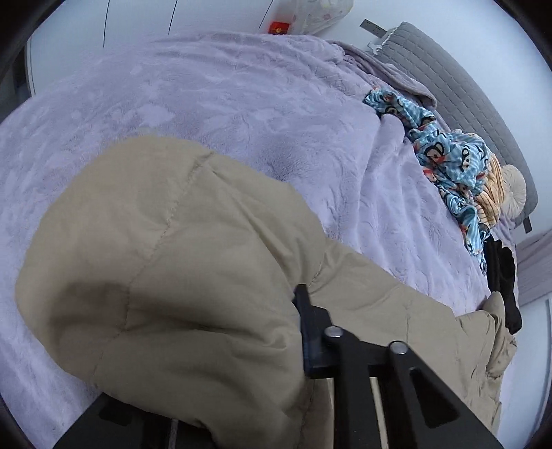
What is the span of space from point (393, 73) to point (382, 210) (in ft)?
2.758

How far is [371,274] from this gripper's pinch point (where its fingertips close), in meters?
0.076

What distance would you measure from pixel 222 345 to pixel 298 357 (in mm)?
28

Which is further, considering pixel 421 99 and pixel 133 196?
pixel 421 99

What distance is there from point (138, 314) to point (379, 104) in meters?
0.563

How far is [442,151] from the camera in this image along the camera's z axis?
12.94 inches

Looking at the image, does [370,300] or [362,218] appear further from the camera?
[362,218]

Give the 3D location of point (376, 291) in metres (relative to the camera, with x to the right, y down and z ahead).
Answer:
(0.075, 0.042, 0.145)

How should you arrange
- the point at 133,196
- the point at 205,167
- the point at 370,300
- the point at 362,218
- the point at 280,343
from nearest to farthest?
the point at 280,343 < the point at 133,196 < the point at 205,167 < the point at 370,300 < the point at 362,218

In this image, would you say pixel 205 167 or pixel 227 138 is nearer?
pixel 205 167

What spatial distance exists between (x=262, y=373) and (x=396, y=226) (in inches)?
8.85

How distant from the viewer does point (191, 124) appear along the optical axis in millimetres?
168

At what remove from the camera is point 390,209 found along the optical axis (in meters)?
0.234

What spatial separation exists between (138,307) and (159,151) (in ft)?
0.317

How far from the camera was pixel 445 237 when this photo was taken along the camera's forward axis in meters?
0.239

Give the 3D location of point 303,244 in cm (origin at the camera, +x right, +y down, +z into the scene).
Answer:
(1.5, 0.5, 12.1)

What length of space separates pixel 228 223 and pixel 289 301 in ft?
0.154

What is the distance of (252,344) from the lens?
0.069 m

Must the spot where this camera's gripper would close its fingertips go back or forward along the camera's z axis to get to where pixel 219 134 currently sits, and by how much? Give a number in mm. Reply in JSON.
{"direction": "forward", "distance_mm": 45}

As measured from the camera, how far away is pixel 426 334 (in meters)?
0.141

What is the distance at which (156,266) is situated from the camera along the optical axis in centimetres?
8.0

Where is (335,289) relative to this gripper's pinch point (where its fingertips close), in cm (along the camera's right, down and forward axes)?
(3.9, 0.1, 0.6)

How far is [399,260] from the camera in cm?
20.1

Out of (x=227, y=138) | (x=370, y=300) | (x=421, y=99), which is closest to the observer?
(x=370, y=300)

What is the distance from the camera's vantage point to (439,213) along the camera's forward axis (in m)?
0.260

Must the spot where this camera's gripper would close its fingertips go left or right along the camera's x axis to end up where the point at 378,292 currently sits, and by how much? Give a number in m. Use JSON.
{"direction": "right", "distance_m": 0.078}

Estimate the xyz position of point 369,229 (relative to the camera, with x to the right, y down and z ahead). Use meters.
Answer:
(0.095, -0.007, 0.204)
